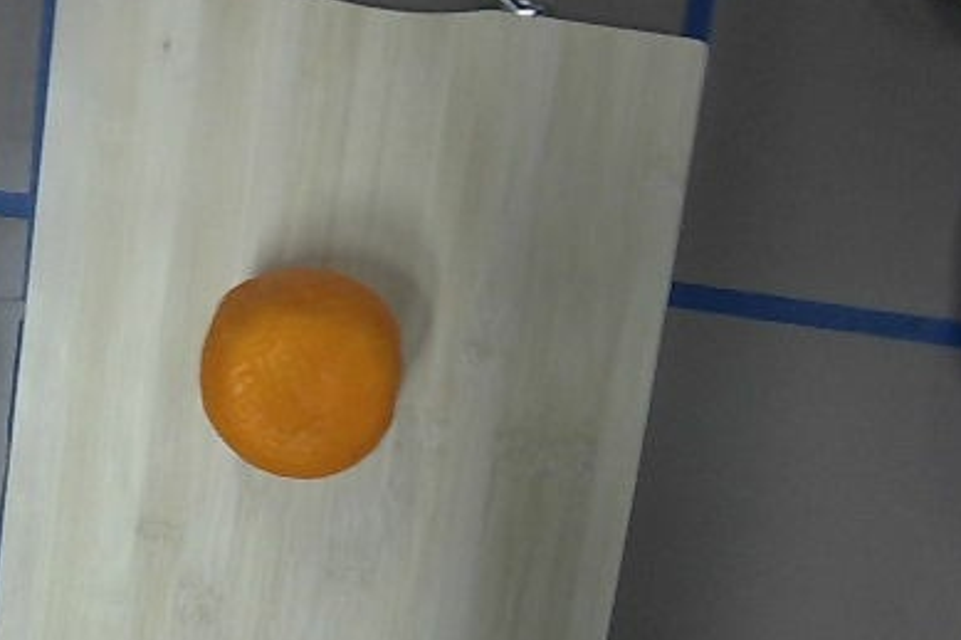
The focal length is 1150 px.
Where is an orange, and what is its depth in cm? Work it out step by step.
Location: (302, 359)
Endpoints: (286, 476), (316, 268)
Apparent span = sqrt((316 - 286)**2 + (476 - 268)**2) = 210 px
Real span ~ 7.1 cm
Depth = focal length * real span / apparent span = 1150 * 7.1 / 210 = 38.9 cm
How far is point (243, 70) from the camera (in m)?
0.427
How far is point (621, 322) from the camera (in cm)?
43.1
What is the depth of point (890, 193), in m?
0.431
